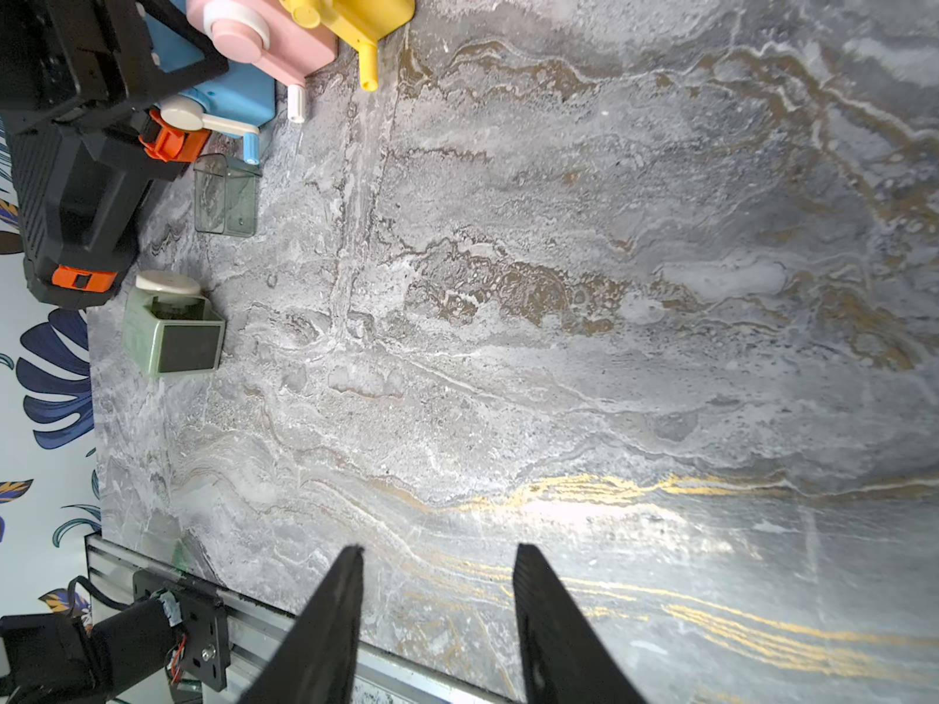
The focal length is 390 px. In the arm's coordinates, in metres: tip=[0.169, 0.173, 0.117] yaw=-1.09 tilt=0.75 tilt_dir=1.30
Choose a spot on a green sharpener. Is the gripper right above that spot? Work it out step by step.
Green sharpener: pixel (173, 329)
Going straight down, the gripper lands at: (576, 465)
Error right in the image: about -0.307 m
Error up in the image: about 0.064 m
Image right, in the arm's axes = (cos(yaw), sin(yaw)) = (cos(-1.09), sin(-1.09)) = (0.462, -0.887)
Image up, in the arm's axes = (-sin(yaw), cos(yaw)) = (0.887, 0.462)
Move = error right * image right + error up * image up = -0.307 * (0.462, -0.887) + 0.064 * (0.887, 0.462) = (-0.085, 0.302) m
Target = tip + move = (0.169, 0.173) + (-0.085, 0.302) = (0.084, 0.475) m
Distance to move = sqrt((-0.085)^2 + 0.302^2) = 0.314 m
Lined up (within 0.02 m)? 0.314 >= 0.02, so no
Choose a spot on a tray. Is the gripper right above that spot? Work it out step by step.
Tray: pixel (226, 194)
Going straight down, the gripper lands at: (576, 465)
Error right in the image: about -0.310 m
Error up in the image: about 0.181 m
Image right, in the arm's axes = (cos(yaw), sin(yaw)) = (cos(-1.09), sin(-1.09)) = (0.462, -0.887)
Image up, in the arm's axes = (-sin(yaw), cos(yaw)) = (0.887, 0.462)
Move = error right * image right + error up * image up = -0.310 * (0.462, -0.887) + 0.181 * (0.887, 0.462) = (0.017, 0.359) m
Target = tip + move = (0.169, 0.173) + (0.017, 0.359) = (0.186, 0.532) m
Distance to move = sqrt(0.017^2 + 0.359^2) = 0.359 m
Lined up (within 0.02 m)? 0.359 >= 0.02, so no
